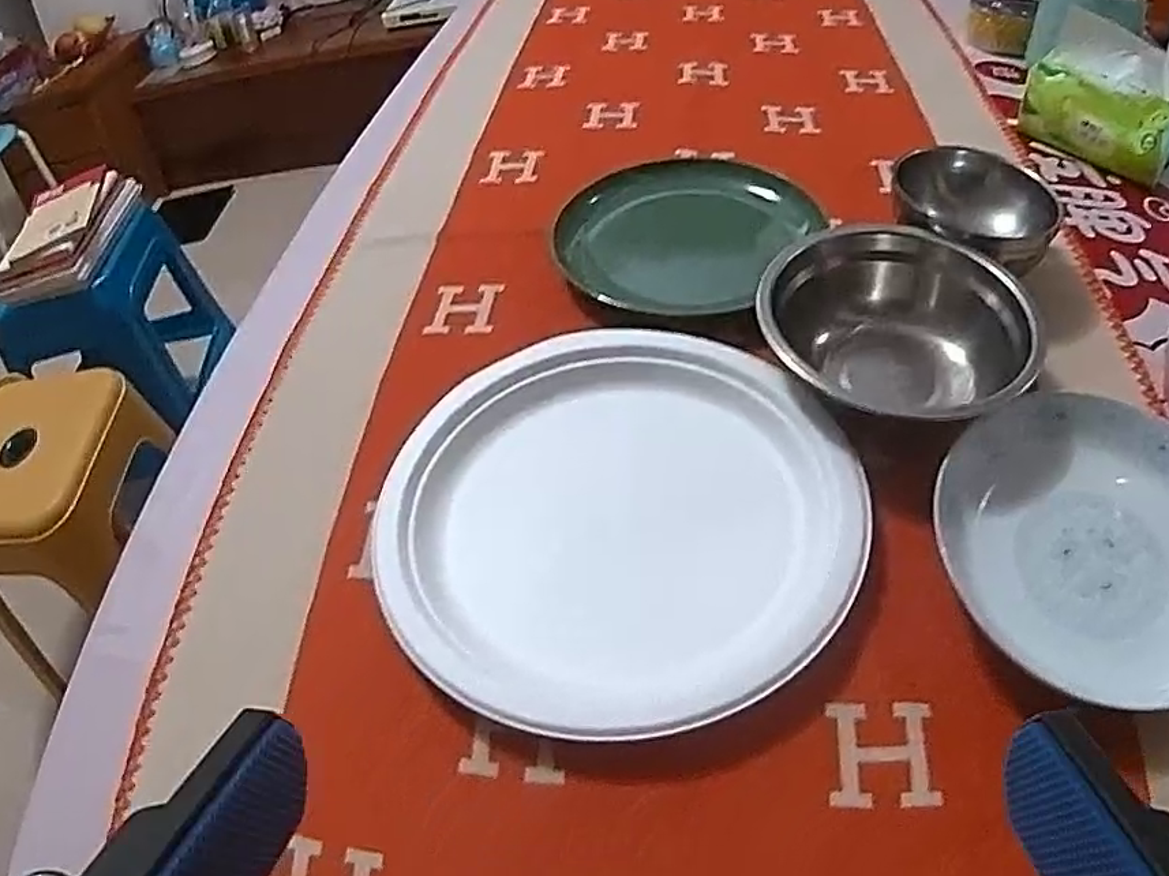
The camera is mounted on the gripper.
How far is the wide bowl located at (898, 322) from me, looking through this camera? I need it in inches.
18.3 in.
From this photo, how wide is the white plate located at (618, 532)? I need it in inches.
8.9 in.
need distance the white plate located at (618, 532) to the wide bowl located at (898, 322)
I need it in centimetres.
21.0 cm.
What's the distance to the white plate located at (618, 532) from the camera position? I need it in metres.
0.390 m.
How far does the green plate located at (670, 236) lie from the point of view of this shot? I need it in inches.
20.9 in.
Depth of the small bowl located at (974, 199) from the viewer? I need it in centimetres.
49.5 cm.
